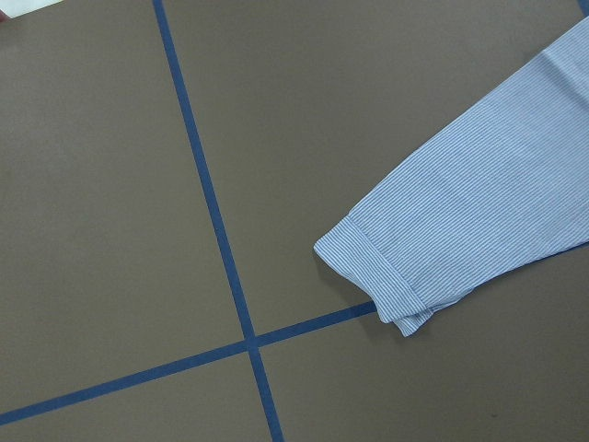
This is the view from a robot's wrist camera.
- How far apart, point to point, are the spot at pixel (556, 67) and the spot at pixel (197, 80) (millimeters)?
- 345 millimeters
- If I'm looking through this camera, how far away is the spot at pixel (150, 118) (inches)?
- 17 inches
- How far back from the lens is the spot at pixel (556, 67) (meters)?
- 0.40 meters
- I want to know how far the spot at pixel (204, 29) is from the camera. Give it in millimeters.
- 437 millimeters
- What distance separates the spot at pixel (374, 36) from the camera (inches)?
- 17 inches
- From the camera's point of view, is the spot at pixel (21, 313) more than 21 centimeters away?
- yes
